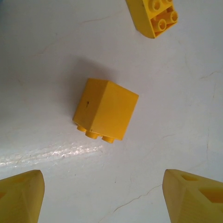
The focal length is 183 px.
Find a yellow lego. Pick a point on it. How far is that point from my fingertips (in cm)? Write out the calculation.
Where the fingertips would meet: pixel (103, 179), depth ≈ 9.4 cm
Yellow lego: pixel (105, 109), depth ≈ 13.0 cm
Forward = object depth - fingertip depth = 13.0 - 9.4 = 3.6 cm
Right of the fingertips ≈ 0.2 cm
Down from the fingertips ≈ -3.6 cm
Total distance = √(forward² + right² + down²) = √(3.6² + 0.2² + (-3.6)²) = 5.1 cm
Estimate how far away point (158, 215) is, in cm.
24.7
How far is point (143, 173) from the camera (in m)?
0.212
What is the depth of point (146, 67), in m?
0.181
